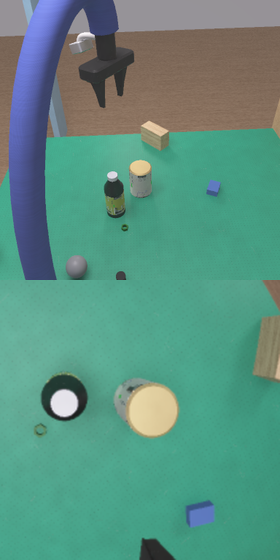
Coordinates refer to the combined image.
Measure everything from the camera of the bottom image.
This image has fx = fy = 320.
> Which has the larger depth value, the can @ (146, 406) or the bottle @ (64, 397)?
The can, I'd say.
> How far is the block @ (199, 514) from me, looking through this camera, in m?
Roughly 0.579 m.
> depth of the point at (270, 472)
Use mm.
Its depth is about 625 mm.
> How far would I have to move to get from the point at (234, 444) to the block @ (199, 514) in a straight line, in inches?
Roughly 5.6 in.
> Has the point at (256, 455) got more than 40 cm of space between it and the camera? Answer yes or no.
yes
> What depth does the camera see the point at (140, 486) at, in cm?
Looks like 56.6 cm.
